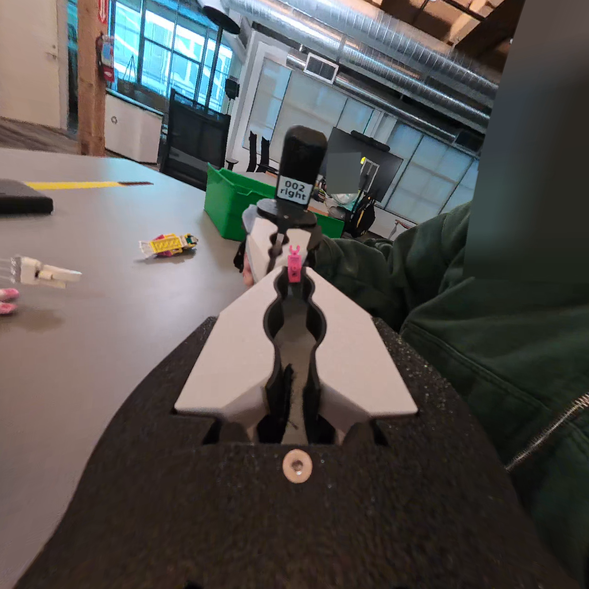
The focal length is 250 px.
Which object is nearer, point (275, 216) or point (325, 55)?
point (275, 216)

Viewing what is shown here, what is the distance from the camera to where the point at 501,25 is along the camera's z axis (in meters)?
3.02

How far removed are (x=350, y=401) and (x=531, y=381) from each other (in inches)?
8.56

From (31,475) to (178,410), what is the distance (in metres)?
0.12

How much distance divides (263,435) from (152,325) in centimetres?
13.9

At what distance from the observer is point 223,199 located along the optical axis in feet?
1.58

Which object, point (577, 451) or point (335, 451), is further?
point (577, 451)

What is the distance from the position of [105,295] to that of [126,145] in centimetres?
470.4

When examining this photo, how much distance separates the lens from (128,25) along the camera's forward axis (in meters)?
4.12

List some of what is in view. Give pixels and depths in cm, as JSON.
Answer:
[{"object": "green bin", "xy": [229, 203], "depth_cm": 45.5}]

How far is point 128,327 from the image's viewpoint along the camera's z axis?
0.21 m

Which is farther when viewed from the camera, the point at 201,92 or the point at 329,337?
the point at 201,92

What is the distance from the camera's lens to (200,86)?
4.73 meters

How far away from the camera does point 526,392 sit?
19.5cm

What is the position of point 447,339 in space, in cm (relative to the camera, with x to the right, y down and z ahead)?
(16.1, 4.8, 26.0)

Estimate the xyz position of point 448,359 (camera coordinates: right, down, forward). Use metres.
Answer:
(0.157, 0.067, 0.253)

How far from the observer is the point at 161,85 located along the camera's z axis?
14.917 feet

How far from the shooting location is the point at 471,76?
139.56 inches
